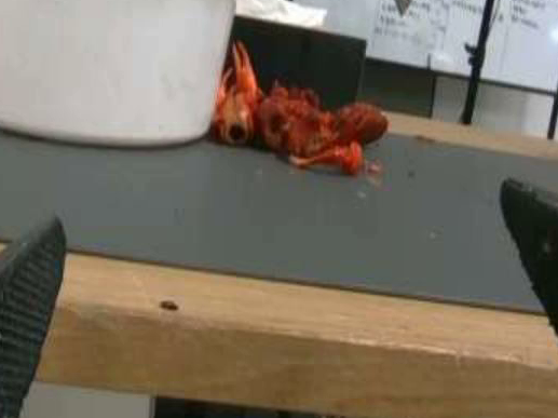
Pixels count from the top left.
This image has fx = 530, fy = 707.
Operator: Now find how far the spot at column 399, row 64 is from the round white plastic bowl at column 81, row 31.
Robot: 258.6 centimetres
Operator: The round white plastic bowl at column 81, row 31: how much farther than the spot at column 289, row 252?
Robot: 6.1 centimetres
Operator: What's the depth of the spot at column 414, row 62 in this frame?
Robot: 270.8 centimetres
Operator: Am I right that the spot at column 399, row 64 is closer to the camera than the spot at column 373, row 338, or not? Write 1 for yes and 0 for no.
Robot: 0
